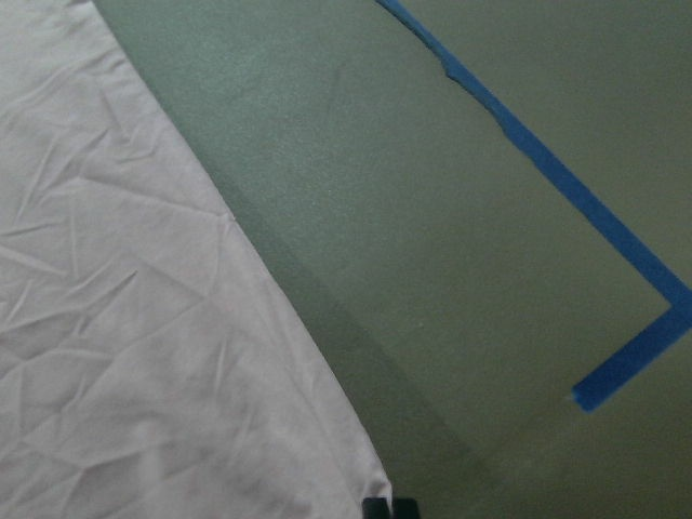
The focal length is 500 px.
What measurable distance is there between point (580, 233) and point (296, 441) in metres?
0.138

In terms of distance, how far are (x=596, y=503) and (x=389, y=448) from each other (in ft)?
0.234

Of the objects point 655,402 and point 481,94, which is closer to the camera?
point 655,402

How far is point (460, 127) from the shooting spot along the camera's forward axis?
224mm

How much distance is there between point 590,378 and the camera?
0.183 meters

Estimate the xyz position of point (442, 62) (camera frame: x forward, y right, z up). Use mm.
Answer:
(238, 45, 93)

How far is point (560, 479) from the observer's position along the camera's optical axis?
0.563ft

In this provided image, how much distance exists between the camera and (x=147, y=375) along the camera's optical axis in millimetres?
192

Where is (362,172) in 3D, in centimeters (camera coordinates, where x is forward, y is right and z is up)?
(21.9, 0.7, 3.7)

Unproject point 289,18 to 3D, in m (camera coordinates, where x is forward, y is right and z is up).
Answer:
(0.252, -0.029, 0.121)

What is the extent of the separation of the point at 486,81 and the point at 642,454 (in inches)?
6.54

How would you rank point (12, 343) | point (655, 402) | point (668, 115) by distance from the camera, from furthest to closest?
point (668, 115), point (12, 343), point (655, 402)

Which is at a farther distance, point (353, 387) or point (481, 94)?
point (481, 94)

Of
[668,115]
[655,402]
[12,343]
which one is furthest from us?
[668,115]

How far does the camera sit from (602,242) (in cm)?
20.1

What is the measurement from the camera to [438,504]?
0.171m

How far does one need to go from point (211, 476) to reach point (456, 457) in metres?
0.087

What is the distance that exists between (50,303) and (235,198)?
8.7 centimetres

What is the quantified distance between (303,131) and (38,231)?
124mm

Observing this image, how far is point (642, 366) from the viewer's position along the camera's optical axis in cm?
18.3

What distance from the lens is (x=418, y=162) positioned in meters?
0.219

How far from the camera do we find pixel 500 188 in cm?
21.2

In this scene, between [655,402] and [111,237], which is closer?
[655,402]
